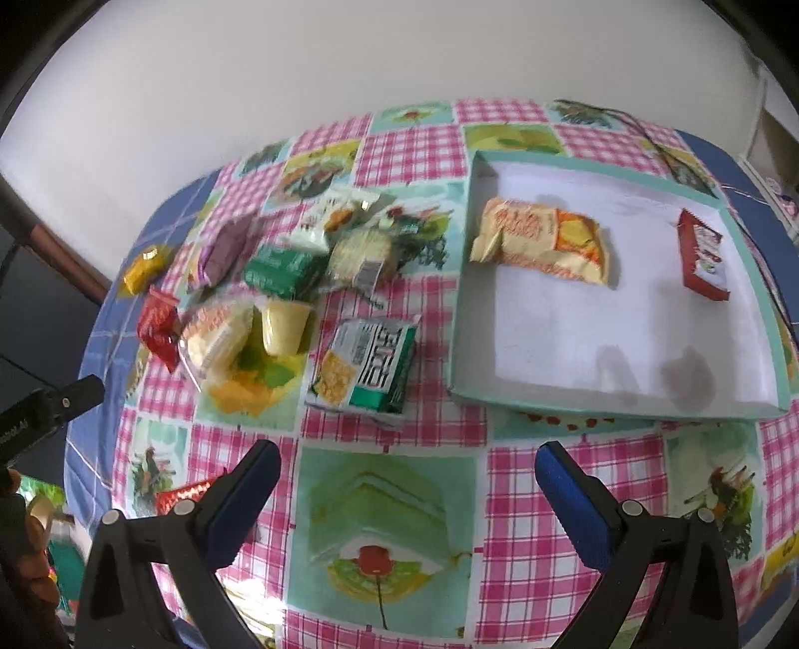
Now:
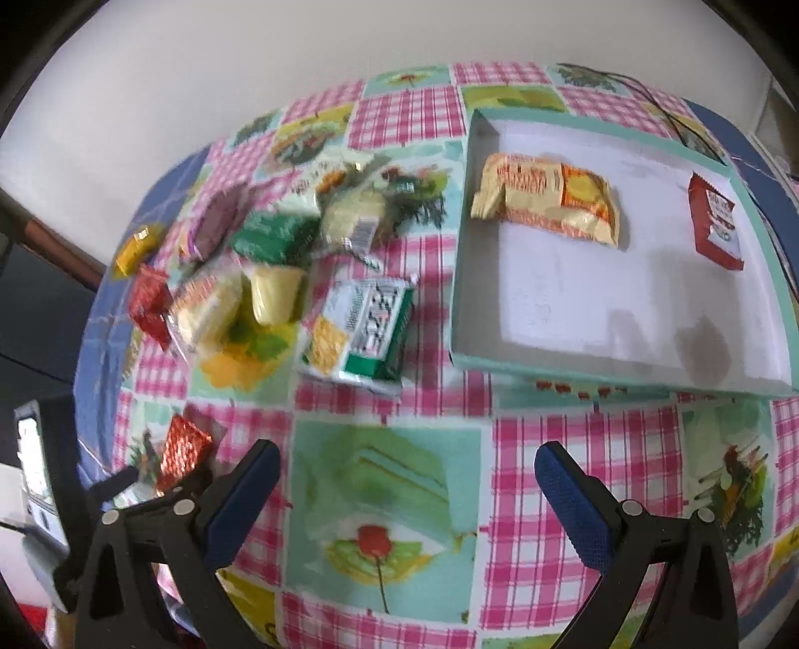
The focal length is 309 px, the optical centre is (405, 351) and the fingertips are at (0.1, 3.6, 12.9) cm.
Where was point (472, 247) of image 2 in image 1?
[471, 289]
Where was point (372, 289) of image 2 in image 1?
[378, 328]
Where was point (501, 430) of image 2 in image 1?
[495, 459]
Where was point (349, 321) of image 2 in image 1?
[355, 357]
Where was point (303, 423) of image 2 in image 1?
[309, 449]
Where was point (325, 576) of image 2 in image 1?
[326, 593]
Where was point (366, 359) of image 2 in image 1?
[371, 392]
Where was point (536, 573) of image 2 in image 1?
[528, 591]
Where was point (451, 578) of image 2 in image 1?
[448, 596]
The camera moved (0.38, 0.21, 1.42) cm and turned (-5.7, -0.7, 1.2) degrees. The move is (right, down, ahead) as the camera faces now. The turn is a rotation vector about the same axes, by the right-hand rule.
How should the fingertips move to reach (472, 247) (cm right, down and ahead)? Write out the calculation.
In image 1: (471, 289)
Lens distortion: small
Corrected for the turn = (471, 289) rotated by (5.7, 0.7, -1.2) degrees = (475, 255)
Disparity in y = 255 − 247 = 8 px, too small to triangulate
Depth ≈ 18.5 cm
Right of the camera ≈ 4.2 cm
Down from the camera ≈ -6.6 cm
From the fingertips = (right, down, depth) − fingertips = (4.2, -6.6, 18.5) − (0.1, 3.6, 12.9) = (4.1, -10.2, 5.6) cm
Between the fingers? no
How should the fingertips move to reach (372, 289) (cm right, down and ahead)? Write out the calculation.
In image 1: (378, 328)
Lens distortion: small
Corrected for the turn = (378, 328) rotated by (5.7, 0.7, -1.2) degrees = (381, 297)
Disparity in x = 381 − 372 = 9 px, too small to triangulate
Depth ≈ 17.4 cm
Right of the camera = (x − centre x) × depth / focal length = (372 − 405) × 17.4 / 309 = -1.9 cm
Down from the camera = (y − centre y) × depth / focal length = (289 − 351) × 17.4 / 309 = -3.5 cm
From the fingertips = (right, down, depth) − fingertips = (-1.9, -3.5, 17.4) − (0.1, 3.6, 12.9) = (-2.0, -7.1, 4.5) cm
Between the fingers? no
